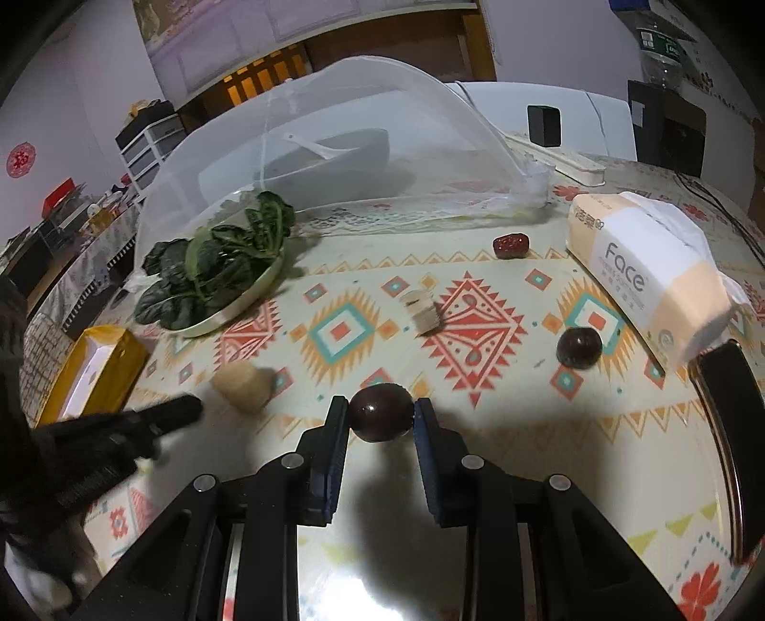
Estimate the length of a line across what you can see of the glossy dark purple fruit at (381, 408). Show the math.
Physical size ≈ 2.4 cm
Endpoints: (381, 383), (381, 442)
Size in pixels = 442 − 383 = 59 px
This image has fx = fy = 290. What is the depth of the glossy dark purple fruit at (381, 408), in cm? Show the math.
Depth = focal length × physical size / size in pixels = 290 × 2.4 / 59 = 11.8 cm
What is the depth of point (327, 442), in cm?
8.9
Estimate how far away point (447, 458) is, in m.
0.08
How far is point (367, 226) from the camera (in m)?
0.29
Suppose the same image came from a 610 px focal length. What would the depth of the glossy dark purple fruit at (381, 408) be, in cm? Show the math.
Depth = focal length × physical size / size in pixels = 610 × 2.4 / 59 = 24.8 cm
